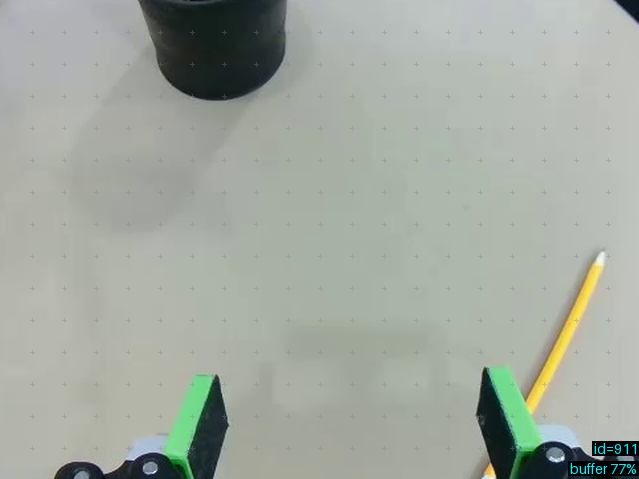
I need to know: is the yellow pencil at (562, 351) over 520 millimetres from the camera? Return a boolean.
false
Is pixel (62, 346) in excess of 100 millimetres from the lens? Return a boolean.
true
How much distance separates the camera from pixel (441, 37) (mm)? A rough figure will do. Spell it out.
three hundred one millimetres
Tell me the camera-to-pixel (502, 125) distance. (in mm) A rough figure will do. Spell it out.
two hundred ninety-four millimetres
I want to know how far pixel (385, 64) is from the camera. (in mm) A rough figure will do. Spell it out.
two hundred ninety-three millimetres
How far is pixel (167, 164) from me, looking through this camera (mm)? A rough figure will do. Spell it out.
two hundred sixty-eight millimetres
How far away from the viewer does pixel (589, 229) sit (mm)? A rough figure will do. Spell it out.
two hundred ninety millimetres
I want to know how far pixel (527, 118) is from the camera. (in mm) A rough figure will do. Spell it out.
two hundred ninety-eight millimetres
